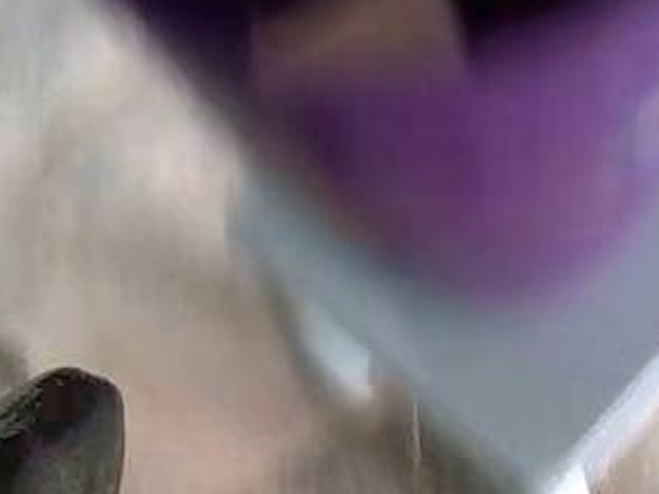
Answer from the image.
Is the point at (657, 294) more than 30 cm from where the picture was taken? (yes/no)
yes

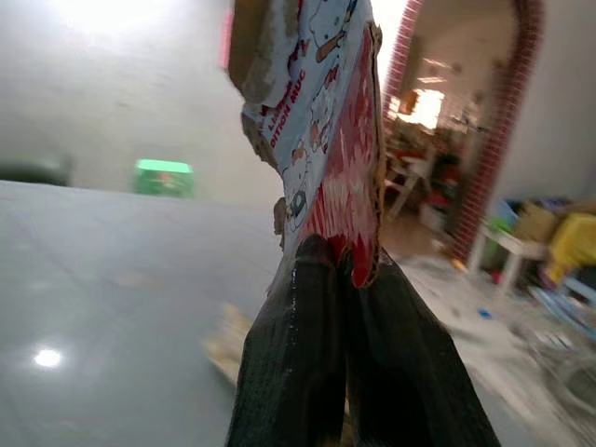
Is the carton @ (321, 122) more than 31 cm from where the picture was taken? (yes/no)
no

